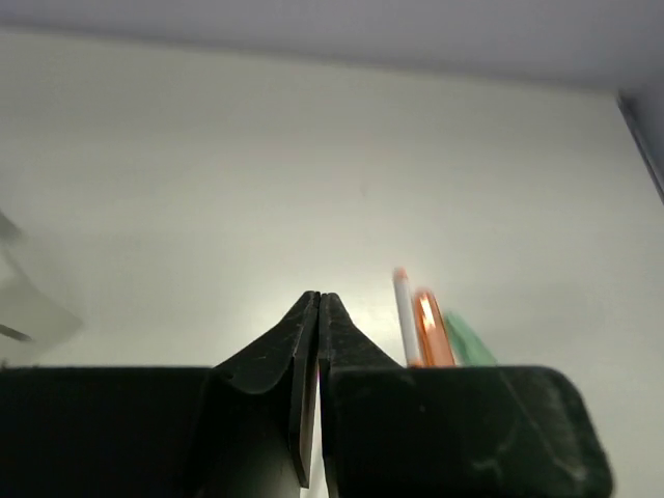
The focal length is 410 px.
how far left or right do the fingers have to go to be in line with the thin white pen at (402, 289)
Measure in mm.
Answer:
75 mm to the right
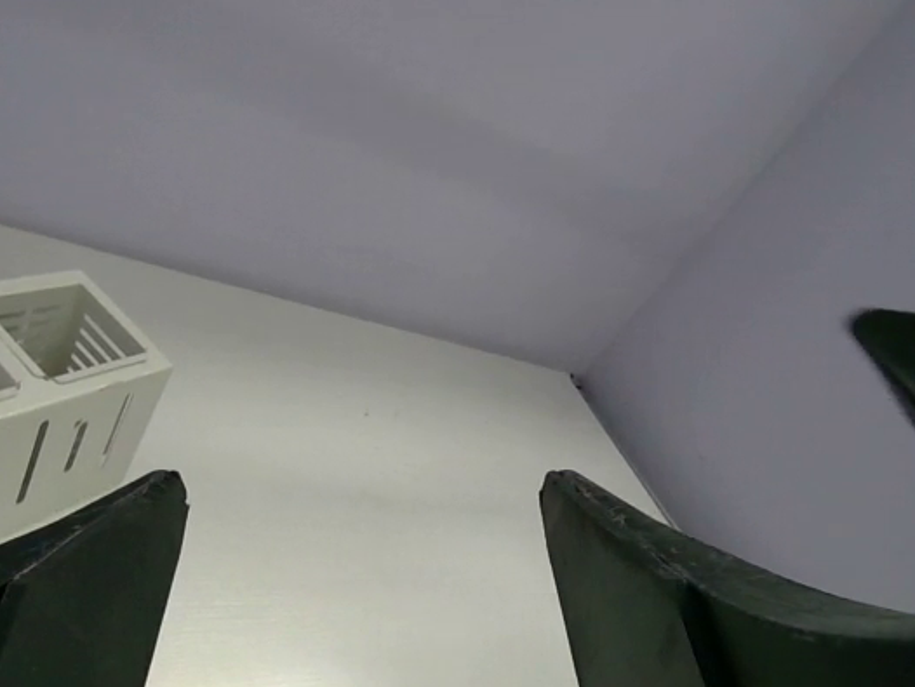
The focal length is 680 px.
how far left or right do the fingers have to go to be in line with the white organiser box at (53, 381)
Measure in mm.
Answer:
190 mm to the left
